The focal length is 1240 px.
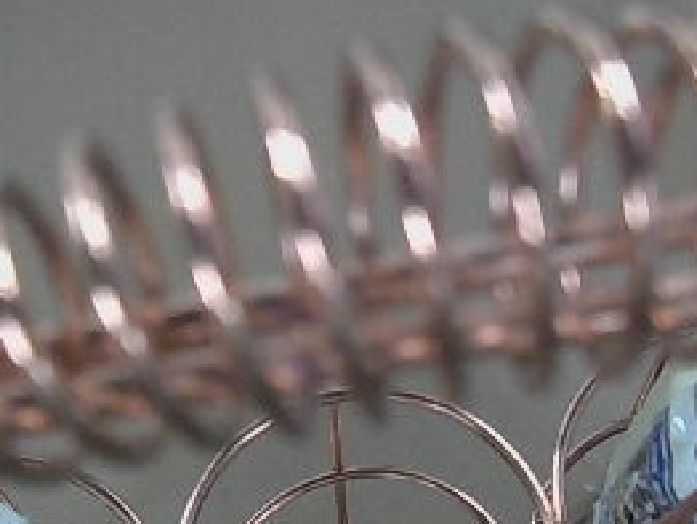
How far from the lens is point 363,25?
18.33 inches

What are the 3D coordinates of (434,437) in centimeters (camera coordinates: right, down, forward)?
(2.7, 5.5, 38.6)

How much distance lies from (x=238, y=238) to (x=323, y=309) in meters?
0.321

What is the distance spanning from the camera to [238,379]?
0.350 feet

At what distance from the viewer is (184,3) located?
472 millimetres

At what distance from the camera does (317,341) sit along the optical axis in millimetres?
106

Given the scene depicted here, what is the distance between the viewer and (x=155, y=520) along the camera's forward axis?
14.80 inches

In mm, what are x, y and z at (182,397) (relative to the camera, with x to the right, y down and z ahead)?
(-14, 12, 107)

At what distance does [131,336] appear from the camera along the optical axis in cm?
10.6

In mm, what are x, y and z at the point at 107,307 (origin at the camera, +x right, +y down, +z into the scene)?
(-21, 4, 109)

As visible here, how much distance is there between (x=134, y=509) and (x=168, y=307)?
28.2cm

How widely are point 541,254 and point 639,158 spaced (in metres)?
0.040

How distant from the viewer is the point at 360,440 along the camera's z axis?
1.269 feet

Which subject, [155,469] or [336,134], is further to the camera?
[336,134]

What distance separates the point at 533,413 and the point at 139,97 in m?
0.181

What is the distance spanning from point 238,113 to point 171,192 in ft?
0.137

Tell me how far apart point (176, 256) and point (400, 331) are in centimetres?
32.0

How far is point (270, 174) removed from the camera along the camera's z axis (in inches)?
16.70

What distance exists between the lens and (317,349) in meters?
0.106
